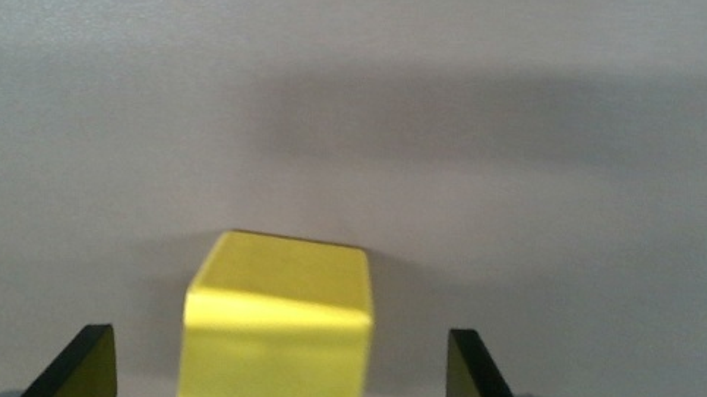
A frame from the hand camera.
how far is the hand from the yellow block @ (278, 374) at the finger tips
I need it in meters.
0.014 m
